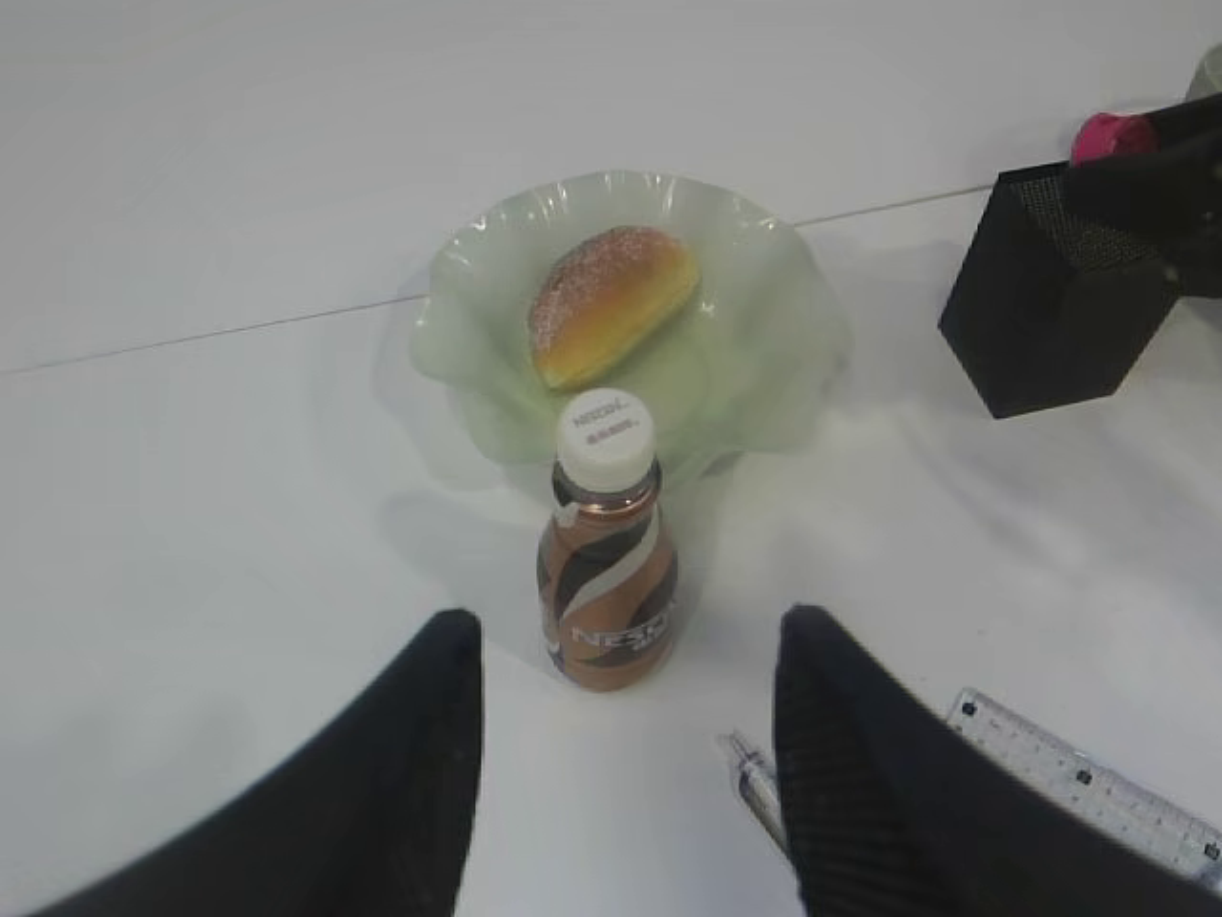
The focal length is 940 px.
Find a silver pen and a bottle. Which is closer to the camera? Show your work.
Silver pen: pixel (753, 772), depth ≈ 38.8 cm
Bottle: pixel (608, 562), depth ≈ 33.3 cm
Comparison: 33.3 < 38.8
Answer: bottle
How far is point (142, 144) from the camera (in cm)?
64.4
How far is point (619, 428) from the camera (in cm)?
29.7
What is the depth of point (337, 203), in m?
0.61
